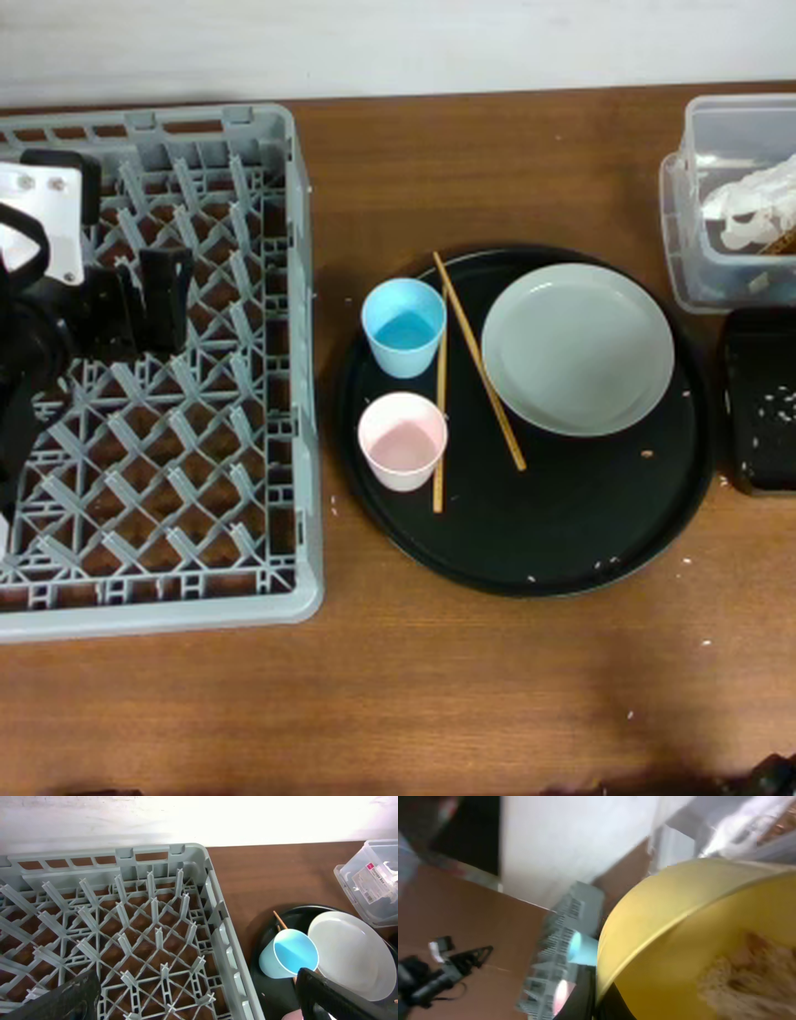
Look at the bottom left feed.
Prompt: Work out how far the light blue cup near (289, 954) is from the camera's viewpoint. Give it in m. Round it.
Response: 0.35 meters

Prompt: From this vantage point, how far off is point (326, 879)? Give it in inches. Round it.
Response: 21 inches

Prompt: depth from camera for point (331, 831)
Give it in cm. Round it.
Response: 59 centimeters

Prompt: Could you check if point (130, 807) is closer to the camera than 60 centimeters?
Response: Yes

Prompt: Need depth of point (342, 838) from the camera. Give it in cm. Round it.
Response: 63 centimeters

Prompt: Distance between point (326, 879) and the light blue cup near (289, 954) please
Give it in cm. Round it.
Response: 31 centimeters

